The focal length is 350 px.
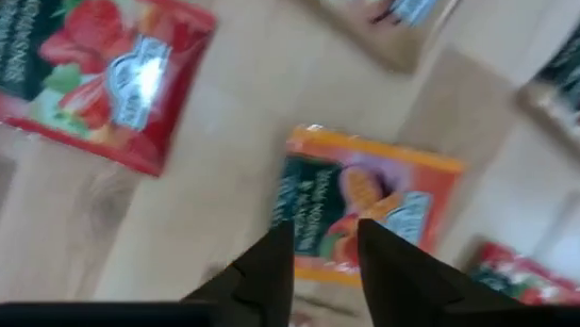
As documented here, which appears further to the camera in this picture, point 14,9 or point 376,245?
point 14,9

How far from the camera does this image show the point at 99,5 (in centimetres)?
12.3

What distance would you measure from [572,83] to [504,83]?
0.030 m

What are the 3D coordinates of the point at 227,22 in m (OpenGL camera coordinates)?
(-0.023, 0.052, -0.130)

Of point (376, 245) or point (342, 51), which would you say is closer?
point (376, 245)

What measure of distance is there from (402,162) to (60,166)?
0.138m

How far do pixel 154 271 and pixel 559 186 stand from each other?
7.36 inches

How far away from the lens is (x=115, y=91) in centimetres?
12.8

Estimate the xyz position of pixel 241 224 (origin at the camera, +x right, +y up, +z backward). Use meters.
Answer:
(-0.021, -0.026, -0.146)

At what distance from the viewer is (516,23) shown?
13.9cm

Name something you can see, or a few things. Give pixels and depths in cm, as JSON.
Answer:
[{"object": "orange tea sachet", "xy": [368, 208], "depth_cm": 14.8}]

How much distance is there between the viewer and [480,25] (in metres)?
0.138

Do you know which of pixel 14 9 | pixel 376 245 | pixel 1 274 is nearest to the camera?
pixel 376 245

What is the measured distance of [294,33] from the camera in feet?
0.435

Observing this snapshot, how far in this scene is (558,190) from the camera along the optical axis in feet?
0.513

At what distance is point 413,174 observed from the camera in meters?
0.148

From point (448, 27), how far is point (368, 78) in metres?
0.037

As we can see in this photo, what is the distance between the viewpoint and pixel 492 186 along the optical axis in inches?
6.03
